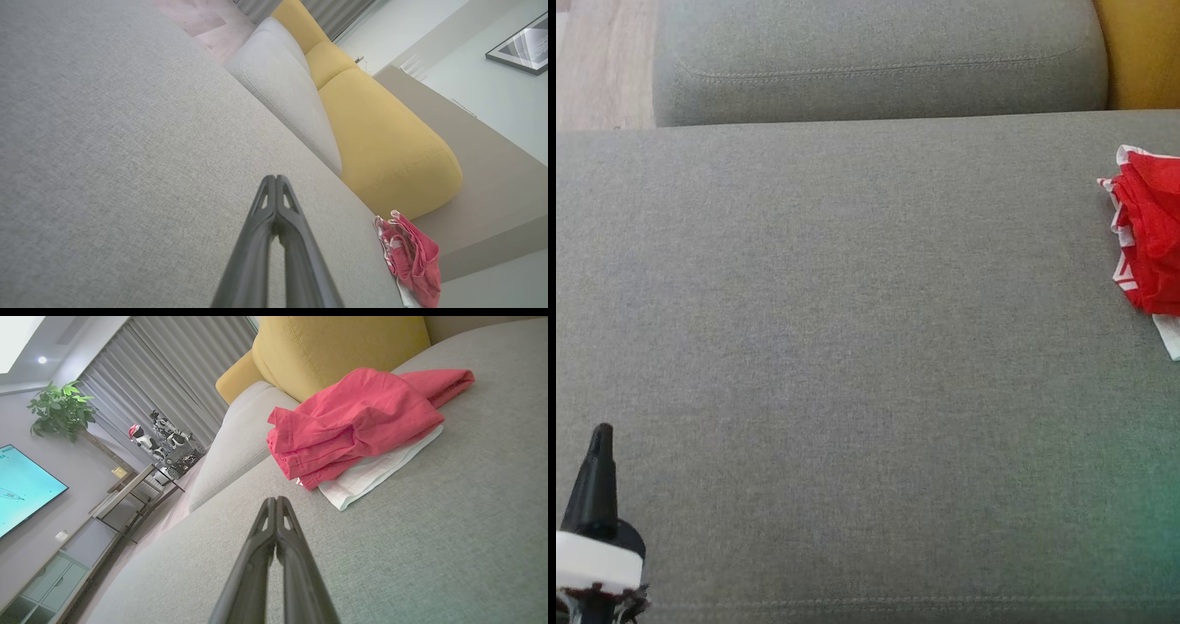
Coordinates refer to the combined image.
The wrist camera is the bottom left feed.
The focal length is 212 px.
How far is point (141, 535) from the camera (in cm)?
225.8
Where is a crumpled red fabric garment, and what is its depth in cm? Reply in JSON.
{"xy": [355, 419], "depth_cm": 19.5}
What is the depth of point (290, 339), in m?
0.51
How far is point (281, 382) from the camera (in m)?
1.13
